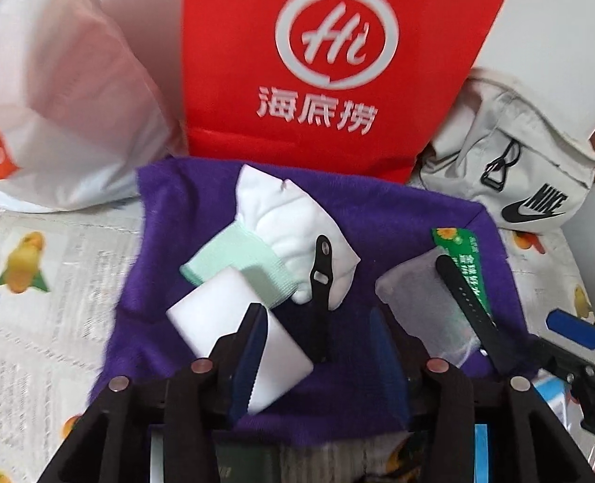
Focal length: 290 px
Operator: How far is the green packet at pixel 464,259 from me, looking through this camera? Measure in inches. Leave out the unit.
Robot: 10.0
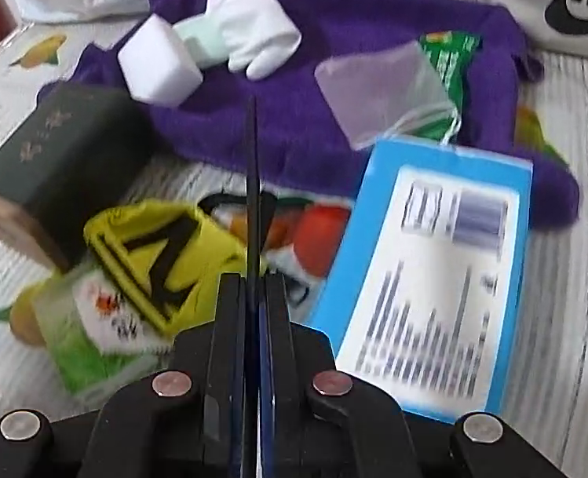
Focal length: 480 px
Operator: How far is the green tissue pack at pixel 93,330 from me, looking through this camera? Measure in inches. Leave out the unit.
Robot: 9.4
